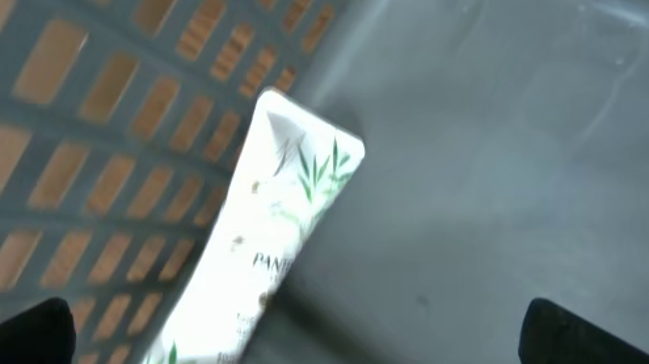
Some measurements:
### Estimate depth: the surface at (x=58, y=270).
a) 16.4 cm
b) 161.8 cm
c) 75.5 cm
d) 35.2 cm
a

### What's the distance from my viewpoint to the surface at (x=203, y=140)?
a) 19.4 cm
b) 12.6 cm
c) 8.2 cm
d) 30.0 cm
a

### The surface at (x=439, y=343) is less than 12 cm from camera, true?
a) Yes
b) No
b

